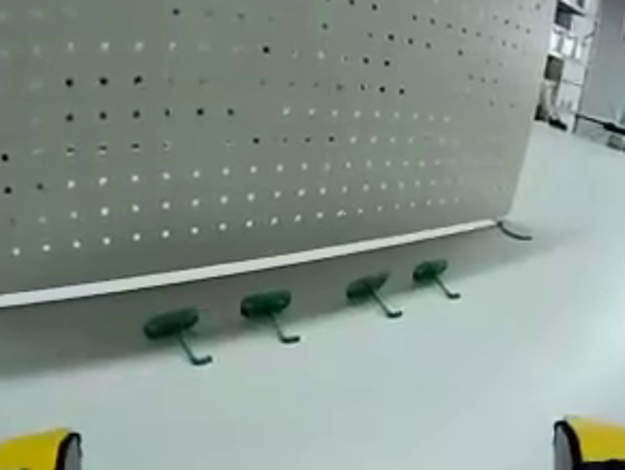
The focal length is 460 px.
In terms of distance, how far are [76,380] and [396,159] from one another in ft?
1.213

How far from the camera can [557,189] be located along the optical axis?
883 mm

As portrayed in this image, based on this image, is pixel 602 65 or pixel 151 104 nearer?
pixel 151 104

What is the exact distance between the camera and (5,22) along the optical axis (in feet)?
0.760

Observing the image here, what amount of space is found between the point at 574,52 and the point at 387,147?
481.4 centimetres

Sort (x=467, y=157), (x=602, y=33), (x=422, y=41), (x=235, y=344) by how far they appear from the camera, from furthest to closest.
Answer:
(x=602, y=33)
(x=467, y=157)
(x=422, y=41)
(x=235, y=344)

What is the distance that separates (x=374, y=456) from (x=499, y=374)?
140 mm

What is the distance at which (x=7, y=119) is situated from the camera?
26.2cm

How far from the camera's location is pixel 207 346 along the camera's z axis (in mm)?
328

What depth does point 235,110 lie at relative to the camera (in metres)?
0.356

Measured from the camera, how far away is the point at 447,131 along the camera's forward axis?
498 millimetres

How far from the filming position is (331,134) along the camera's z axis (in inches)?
16.39

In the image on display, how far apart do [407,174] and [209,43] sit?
0.865ft

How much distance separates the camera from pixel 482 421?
286 millimetres

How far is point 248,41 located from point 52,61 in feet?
0.500

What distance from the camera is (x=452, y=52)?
0.448 metres

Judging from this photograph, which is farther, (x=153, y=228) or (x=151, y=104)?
(x=153, y=228)

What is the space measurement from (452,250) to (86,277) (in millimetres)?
406

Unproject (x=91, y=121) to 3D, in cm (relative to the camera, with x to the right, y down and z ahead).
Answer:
(-16.3, -8.2, 29.8)

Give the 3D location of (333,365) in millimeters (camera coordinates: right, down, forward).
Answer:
(16, 97, 328)

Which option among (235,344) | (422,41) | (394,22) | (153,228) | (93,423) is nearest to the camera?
(93,423)

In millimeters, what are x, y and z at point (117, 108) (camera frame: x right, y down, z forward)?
(-145, -93, 305)
